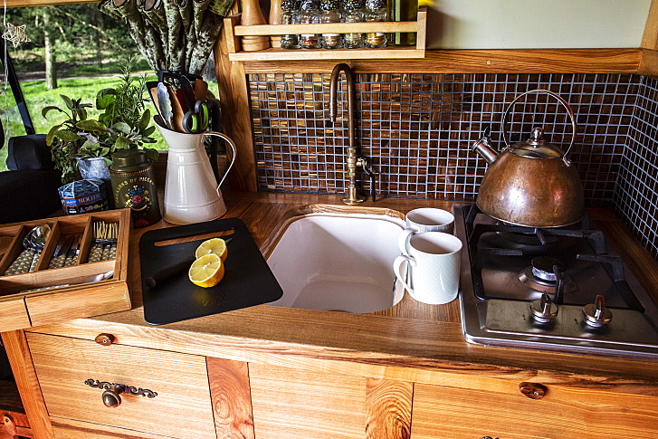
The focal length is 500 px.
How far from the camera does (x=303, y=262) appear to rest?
1545 mm

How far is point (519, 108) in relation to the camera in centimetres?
141

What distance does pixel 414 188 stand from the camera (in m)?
1.56

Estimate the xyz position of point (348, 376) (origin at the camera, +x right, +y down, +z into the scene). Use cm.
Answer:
(4, 31, 99)

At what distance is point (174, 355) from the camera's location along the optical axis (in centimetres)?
107

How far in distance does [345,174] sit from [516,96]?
541mm

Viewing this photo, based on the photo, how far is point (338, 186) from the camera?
5.27ft

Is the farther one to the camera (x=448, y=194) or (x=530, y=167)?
(x=448, y=194)

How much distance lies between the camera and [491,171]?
114 centimetres

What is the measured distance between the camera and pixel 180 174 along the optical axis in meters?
1.38

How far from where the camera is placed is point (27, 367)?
1.19 metres

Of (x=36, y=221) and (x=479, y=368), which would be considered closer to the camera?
(x=479, y=368)

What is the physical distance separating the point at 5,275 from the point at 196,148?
55 cm

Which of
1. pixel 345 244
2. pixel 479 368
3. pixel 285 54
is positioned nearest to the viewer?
pixel 479 368

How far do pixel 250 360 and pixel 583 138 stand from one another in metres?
1.09

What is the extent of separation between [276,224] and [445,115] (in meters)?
0.58

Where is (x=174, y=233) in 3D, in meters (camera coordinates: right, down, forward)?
(-0.42, 0.04, 1.36)

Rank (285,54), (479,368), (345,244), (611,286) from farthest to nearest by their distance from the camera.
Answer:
(345,244) → (285,54) → (611,286) → (479,368)

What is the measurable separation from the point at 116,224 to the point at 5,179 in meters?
0.49

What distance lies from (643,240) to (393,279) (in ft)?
2.13

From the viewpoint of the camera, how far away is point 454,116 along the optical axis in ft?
4.74

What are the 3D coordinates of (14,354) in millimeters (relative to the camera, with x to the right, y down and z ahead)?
(-737, 315, 1176)
